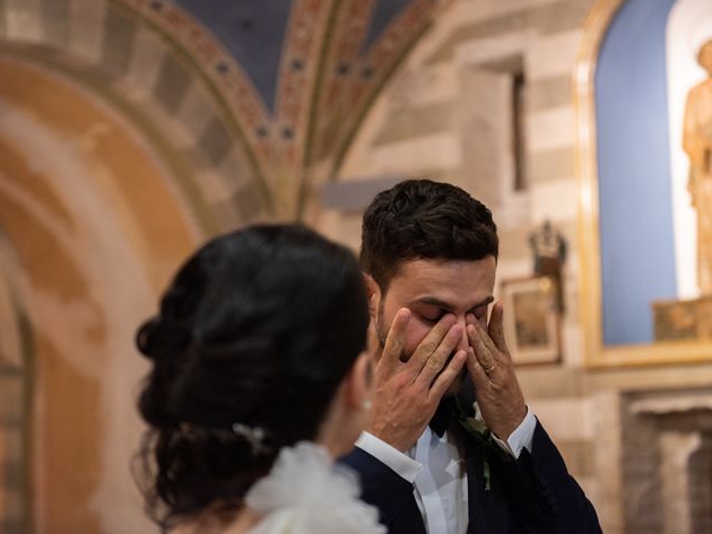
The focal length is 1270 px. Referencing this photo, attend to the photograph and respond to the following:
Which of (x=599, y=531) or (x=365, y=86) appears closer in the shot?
(x=599, y=531)

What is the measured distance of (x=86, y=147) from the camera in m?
10.6

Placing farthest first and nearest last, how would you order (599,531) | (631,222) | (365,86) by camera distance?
(365,86), (631,222), (599,531)

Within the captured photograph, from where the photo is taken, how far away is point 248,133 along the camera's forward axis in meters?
10.2

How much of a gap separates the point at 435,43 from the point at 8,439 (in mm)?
5634

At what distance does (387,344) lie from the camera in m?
2.88

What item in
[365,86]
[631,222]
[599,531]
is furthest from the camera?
[365,86]

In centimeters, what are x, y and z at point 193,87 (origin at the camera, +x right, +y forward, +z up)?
(-130, 1013, 144)

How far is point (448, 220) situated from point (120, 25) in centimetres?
730

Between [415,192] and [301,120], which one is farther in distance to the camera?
[301,120]

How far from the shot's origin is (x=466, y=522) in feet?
9.54

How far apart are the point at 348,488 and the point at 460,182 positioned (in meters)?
7.29

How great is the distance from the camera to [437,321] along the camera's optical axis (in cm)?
301

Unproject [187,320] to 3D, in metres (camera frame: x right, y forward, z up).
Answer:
(-0.26, 1.96, -0.08)

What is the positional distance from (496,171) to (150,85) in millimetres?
2859

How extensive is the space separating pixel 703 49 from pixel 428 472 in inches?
240

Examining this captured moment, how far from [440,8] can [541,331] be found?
2.66m

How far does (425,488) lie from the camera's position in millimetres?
2927

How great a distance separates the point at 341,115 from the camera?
10126mm

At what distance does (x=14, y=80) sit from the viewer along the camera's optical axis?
10.1m

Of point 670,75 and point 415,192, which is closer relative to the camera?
point 415,192

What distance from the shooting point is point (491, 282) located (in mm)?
3023

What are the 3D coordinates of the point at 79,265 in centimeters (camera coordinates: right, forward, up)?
(-248, 1138, 1)
